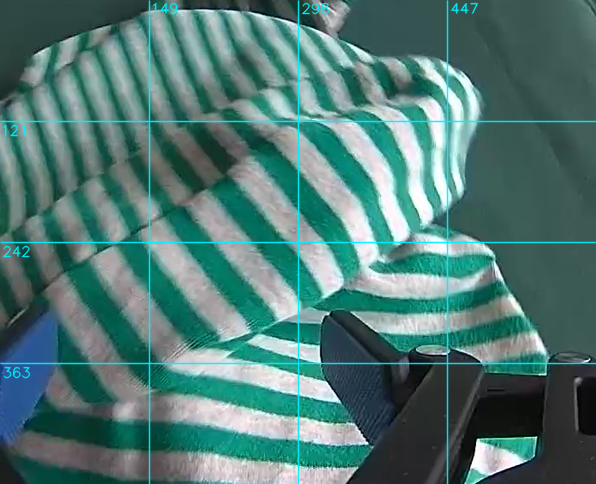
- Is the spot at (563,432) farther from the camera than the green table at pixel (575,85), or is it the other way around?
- The green table at pixel (575,85).
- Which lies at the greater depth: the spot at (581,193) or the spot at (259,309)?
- The spot at (581,193).
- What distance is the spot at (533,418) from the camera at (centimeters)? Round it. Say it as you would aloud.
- Nine centimetres.
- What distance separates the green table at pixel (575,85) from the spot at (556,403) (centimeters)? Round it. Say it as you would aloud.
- Twenty-nine centimetres.
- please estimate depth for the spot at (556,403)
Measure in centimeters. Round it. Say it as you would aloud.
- Eight centimetres.
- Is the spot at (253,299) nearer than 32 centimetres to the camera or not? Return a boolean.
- True
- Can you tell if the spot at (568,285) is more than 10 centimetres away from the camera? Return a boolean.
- True
